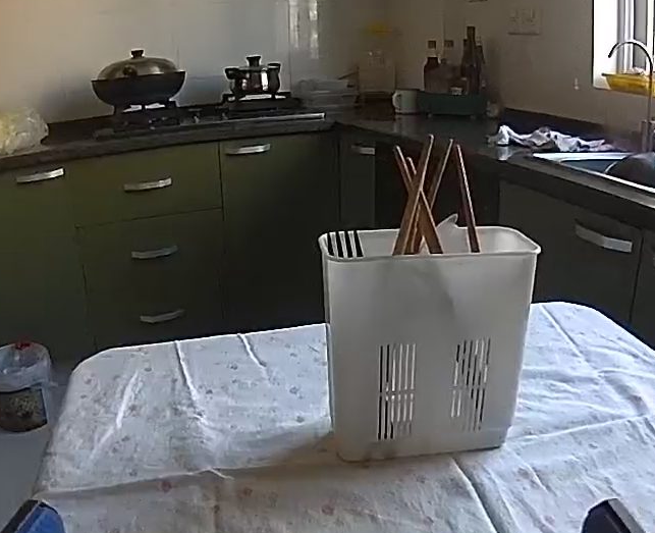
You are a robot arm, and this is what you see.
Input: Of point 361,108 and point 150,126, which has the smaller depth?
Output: point 150,126
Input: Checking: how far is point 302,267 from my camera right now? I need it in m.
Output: 2.2 meters
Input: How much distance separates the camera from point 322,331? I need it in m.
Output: 0.7 meters
